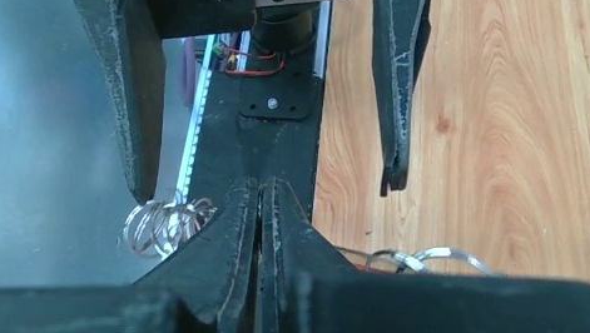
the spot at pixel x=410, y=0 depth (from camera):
6 inches
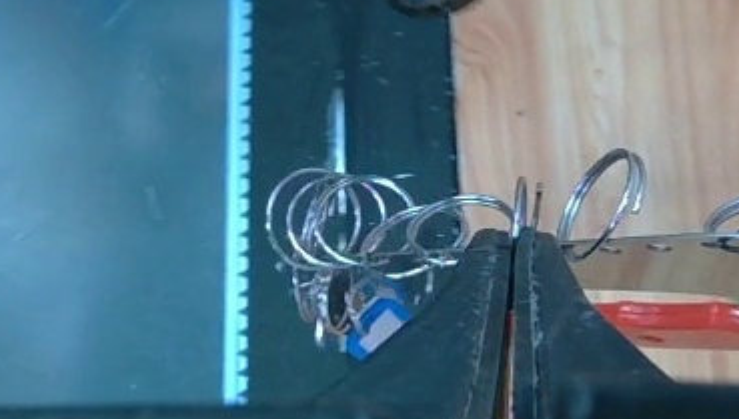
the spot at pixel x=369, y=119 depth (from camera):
19 inches
